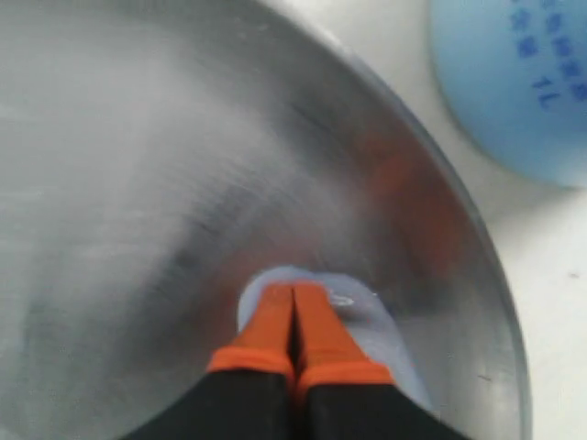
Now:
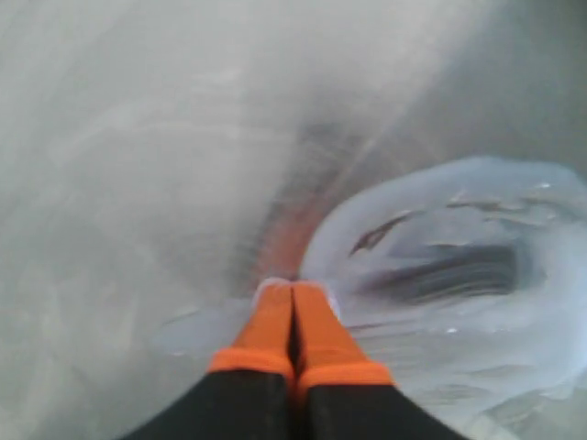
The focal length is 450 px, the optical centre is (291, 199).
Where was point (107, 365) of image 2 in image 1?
out of view
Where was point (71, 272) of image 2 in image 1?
out of view
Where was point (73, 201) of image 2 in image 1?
out of view
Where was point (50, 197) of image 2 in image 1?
out of view
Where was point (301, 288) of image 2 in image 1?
moved
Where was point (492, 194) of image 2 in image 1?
hidden
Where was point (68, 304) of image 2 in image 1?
out of view
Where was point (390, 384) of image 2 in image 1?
on the gripper
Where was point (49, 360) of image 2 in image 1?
out of view
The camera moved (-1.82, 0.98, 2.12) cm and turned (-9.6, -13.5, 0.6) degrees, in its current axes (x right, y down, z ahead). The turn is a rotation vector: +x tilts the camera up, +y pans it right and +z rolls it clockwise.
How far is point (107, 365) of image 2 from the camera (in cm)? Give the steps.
Same point in image 1: out of view, so can't triangulate
Estimated depth ≈ 11.4 cm
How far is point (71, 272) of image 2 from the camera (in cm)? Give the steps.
Same point in image 1: out of view, so can't triangulate
Estimated depth ≈ 10.8 cm
